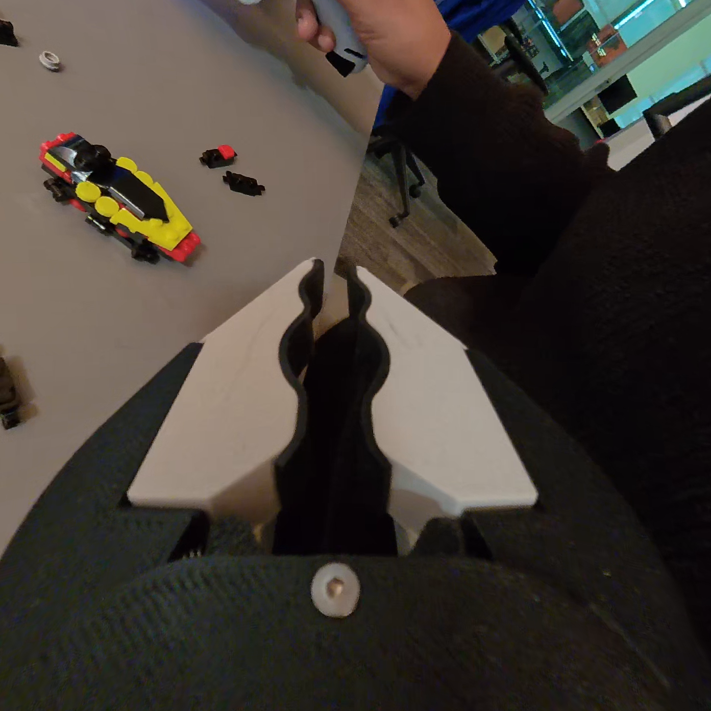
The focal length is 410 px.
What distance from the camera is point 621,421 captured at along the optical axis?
16.8 centimetres

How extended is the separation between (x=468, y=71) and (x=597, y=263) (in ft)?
0.585

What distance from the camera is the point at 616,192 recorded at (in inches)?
8.88

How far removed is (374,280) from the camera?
0.396 ft

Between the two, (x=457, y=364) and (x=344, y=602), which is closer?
(x=344, y=602)

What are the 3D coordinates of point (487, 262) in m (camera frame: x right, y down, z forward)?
(0.812, -0.600, 2.515)

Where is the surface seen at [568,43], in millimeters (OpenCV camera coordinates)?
(2528, -3744, 4560)

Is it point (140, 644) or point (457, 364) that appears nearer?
point (140, 644)

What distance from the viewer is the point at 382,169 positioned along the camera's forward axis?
77.59 inches

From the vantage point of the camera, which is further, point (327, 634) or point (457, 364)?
point (457, 364)

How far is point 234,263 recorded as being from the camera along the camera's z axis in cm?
21.2

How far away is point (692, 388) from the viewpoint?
0.150 m

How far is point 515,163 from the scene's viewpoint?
1.024 ft

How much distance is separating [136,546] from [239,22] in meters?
0.383

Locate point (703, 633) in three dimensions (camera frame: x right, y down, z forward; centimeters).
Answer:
(10.3, 8.1, 13.7)

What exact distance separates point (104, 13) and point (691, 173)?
31.8 centimetres

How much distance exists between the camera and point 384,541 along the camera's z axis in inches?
7.07

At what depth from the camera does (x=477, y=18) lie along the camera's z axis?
118.3cm

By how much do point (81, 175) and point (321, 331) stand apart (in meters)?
0.139

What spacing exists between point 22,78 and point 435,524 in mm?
237

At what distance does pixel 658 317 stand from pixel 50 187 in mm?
246
